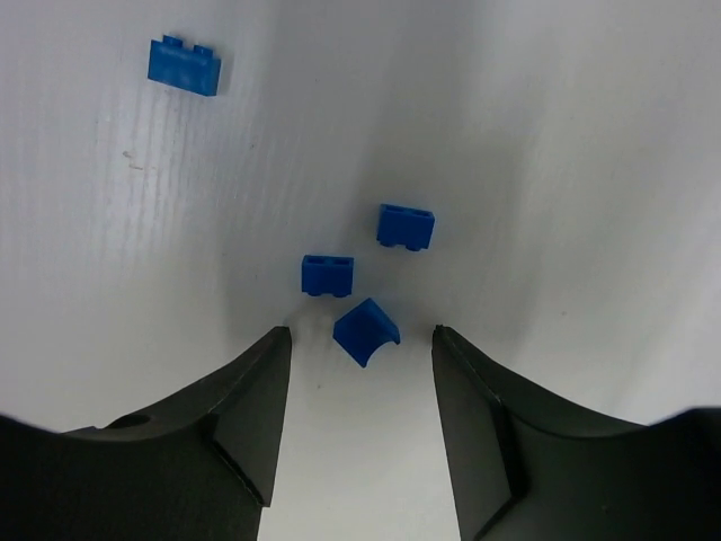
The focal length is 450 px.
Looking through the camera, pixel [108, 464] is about 45 mm away.
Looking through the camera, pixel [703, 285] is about 143 mm away.
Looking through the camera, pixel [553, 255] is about 139 mm away.
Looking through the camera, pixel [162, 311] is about 147 mm away.
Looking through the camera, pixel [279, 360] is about 131 mm away.
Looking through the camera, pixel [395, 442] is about 168 mm away.
